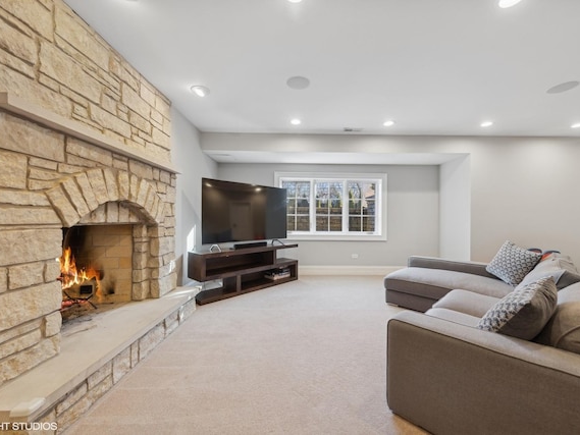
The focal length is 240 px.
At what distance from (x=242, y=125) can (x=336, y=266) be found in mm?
2934

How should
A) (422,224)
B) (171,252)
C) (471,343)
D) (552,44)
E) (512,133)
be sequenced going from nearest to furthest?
(471,343), (552,44), (171,252), (512,133), (422,224)

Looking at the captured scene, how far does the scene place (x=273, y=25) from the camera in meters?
1.63

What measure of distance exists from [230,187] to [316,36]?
2.24m

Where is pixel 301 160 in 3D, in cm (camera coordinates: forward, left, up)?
(422, -22, 102)

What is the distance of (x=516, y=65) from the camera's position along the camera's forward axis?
76.2 inches

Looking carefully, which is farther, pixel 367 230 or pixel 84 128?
pixel 367 230

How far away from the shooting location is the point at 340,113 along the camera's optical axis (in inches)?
116

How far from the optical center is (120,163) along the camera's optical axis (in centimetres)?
197

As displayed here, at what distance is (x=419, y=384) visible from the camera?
1.17m

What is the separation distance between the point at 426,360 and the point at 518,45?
2.33m

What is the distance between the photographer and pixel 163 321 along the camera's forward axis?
2.15 meters

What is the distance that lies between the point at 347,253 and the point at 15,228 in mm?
4103

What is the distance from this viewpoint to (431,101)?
8.46ft

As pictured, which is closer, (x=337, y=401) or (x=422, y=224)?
(x=337, y=401)

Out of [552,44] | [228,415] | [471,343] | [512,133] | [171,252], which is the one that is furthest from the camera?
[512,133]

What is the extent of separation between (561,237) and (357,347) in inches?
157

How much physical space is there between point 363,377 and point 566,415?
3.29ft

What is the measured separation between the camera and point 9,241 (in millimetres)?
1215

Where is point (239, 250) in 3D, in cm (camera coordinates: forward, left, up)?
(338, 71, -46)

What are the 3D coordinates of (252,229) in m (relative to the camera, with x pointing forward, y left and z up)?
(3.72, 0.57, -0.19)

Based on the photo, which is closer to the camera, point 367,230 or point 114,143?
point 114,143

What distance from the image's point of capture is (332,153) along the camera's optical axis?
3.72 meters
